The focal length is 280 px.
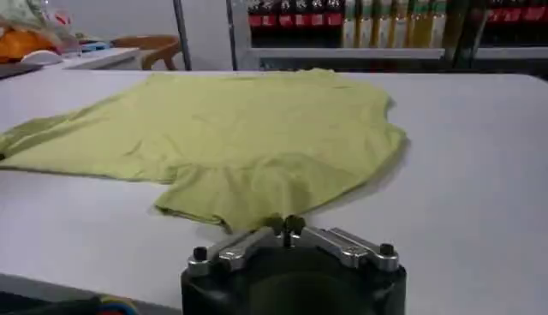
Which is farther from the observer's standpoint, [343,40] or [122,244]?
[343,40]

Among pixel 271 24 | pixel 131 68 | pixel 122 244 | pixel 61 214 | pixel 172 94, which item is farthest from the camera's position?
pixel 271 24

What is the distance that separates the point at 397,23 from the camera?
1187 millimetres

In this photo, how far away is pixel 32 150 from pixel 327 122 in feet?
1.278

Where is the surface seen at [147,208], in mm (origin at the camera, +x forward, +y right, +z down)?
(255, -117, 41)

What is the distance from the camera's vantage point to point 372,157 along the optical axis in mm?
312

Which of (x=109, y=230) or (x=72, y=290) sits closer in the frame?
(x=72, y=290)

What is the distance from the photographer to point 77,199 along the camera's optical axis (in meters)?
0.271

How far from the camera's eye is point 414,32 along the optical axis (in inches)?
47.23

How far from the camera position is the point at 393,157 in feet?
1.040

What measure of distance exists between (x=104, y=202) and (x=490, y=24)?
57.37 inches

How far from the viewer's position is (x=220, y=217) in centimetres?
23.1

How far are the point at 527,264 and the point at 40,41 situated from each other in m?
1.384

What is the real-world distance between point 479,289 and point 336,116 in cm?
28.8

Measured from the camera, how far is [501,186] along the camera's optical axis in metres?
0.265

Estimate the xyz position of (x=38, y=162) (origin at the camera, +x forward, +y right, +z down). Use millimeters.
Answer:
(331, -283, -1)

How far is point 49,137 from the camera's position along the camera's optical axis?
0.388m

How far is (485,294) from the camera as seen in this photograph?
0.171m

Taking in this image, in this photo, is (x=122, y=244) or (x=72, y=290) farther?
(x=122, y=244)

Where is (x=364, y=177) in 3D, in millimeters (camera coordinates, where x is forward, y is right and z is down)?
(279, 86, 14)

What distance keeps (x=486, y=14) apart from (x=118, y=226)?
1.341m

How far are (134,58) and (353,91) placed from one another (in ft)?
3.237

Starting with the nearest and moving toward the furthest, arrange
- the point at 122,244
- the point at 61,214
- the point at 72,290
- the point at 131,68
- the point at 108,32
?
the point at 72,290, the point at 122,244, the point at 61,214, the point at 131,68, the point at 108,32
